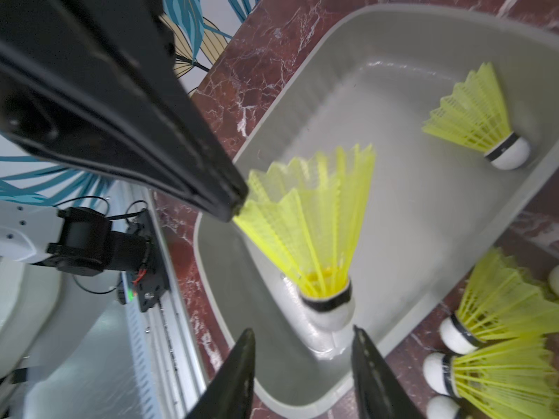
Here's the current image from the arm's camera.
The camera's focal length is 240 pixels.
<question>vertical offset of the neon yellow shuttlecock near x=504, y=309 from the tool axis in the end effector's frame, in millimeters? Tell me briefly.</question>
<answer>It's 35mm down in the gripper's frame.</answer>
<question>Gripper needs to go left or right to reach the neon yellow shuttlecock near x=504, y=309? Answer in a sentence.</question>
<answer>The neon yellow shuttlecock near x=504, y=309 is positioned to the gripper's right.</answer>
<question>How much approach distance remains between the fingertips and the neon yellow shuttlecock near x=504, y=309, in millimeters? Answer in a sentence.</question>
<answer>For the fingertips to be even with the neon yellow shuttlecock near x=504, y=309, the arm must advance 47mm.</answer>
